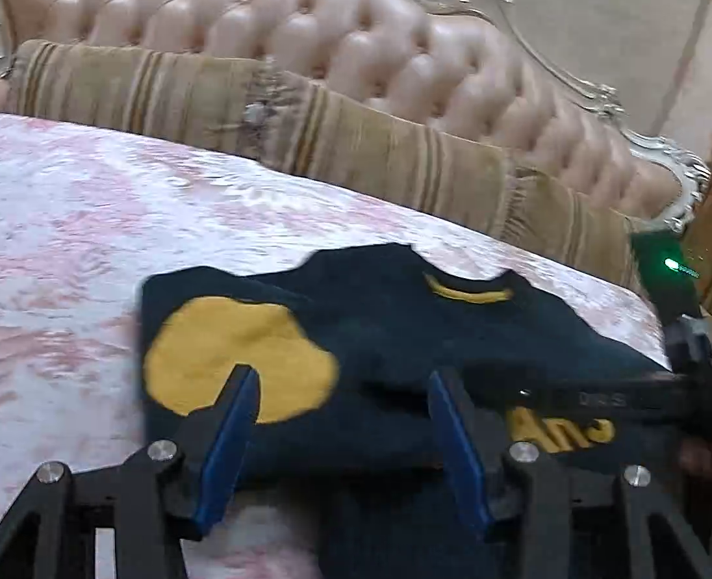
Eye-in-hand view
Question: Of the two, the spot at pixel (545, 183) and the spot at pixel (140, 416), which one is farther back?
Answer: spot at pixel (545, 183)

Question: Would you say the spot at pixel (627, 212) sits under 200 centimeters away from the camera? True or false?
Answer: true

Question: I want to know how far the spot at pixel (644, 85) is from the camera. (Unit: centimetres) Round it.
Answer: 100

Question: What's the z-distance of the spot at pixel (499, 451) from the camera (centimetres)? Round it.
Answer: 8

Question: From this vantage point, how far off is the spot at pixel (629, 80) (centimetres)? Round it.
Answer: 99

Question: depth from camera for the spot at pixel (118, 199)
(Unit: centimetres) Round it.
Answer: 29

